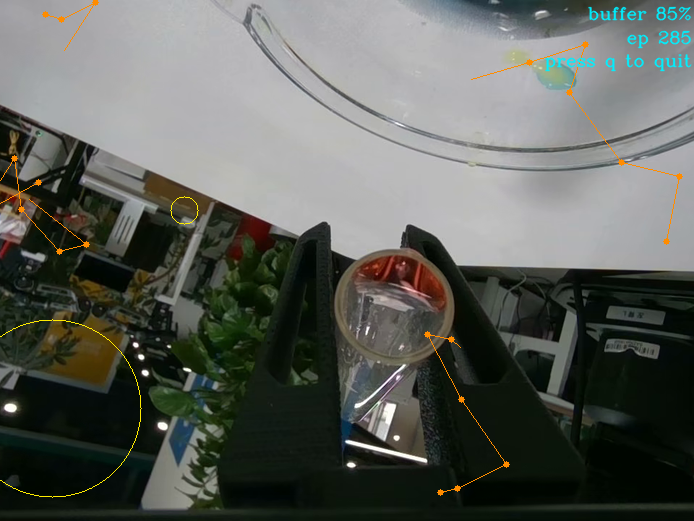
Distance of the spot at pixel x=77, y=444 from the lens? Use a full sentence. Looking through the camera, the spot at pixel x=77, y=444 is about 3888 millimeters away.
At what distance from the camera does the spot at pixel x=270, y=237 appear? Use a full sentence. The spot at pixel x=270, y=237 has a depth from the camera of 2500 millimeters.
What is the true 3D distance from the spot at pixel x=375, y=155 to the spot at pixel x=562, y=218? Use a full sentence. Measured in 3D, the distance from the spot at pixel x=375, y=155 to the spot at pixel x=562, y=218 is 101 millimeters.
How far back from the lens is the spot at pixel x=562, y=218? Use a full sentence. The depth of the spot at pixel x=562, y=218 is 241 millimeters.
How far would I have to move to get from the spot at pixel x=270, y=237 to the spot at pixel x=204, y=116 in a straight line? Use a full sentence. As the crow flies, the spot at pixel x=270, y=237 to the spot at pixel x=204, y=116 is 2247 millimeters.
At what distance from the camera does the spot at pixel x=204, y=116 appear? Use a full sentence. The spot at pixel x=204, y=116 lies at roughly 278 millimeters from the camera.
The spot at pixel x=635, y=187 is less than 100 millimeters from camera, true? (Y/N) N
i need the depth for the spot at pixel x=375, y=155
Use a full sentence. The photo places the spot at pixel x=375, y=155 at a depth of 247 millimeters.
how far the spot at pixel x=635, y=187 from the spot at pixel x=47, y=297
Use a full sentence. Between the spot at pixel x=635, y=187 and the spot at pixel x=47, y=297, the distance is 3070 millimeters.
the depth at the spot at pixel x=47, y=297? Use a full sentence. The z-distance from the camera to the spot at pixel x=47, y=297 is 2627 millimeters.
